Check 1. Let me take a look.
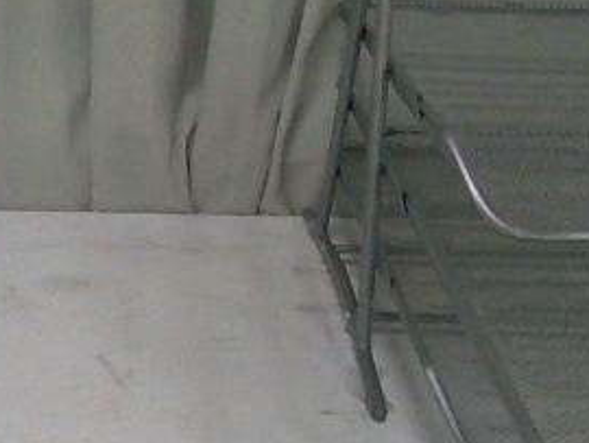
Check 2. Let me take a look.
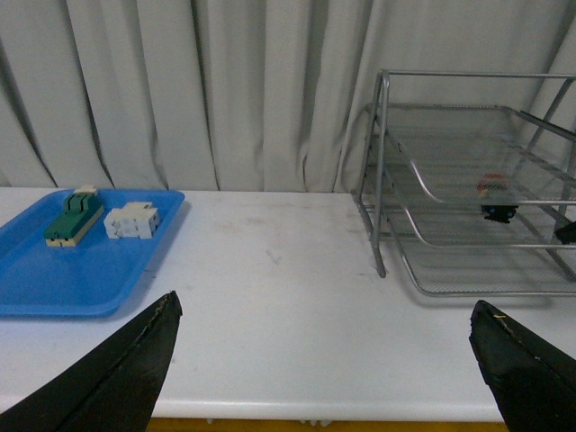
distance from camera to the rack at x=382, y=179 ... 531 mm
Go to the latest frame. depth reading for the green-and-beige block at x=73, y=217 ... 598 mm
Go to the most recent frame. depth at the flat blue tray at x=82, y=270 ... 523 mm
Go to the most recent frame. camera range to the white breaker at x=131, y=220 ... 579 mm
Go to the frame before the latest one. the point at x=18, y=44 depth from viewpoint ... 650 mm
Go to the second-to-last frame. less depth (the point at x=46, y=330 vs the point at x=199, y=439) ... the point at x=199, y=439
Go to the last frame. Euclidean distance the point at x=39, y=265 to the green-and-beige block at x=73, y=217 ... 100 mm
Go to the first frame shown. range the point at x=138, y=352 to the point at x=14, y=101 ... 242 mm
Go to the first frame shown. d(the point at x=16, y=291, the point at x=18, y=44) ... 189 mm
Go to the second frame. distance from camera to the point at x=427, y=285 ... 504 mm
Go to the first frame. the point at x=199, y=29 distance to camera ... 674 mm
